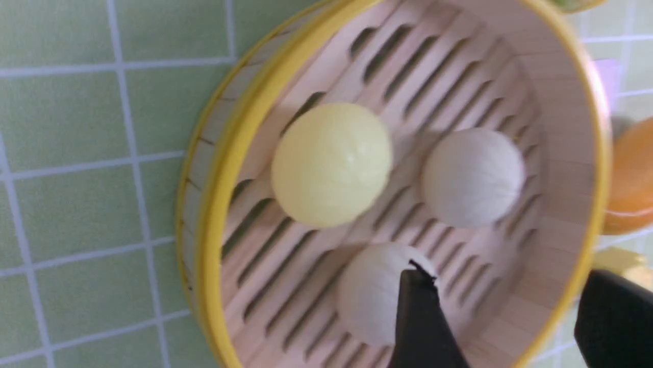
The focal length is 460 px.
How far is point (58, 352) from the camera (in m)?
0.215
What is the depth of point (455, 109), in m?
0.255
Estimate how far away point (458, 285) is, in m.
0.285
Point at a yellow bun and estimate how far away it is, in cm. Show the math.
Position in the image: (332, 161)
Edge pixels: (331, 104), (331, 226)
Apparent size = 226 − 104 = 122 px
Actual size ≈ 5.8 cm
Depth = focal length × actual size / apparent size = 460 × 5.8 / 122 = 21.9 cm
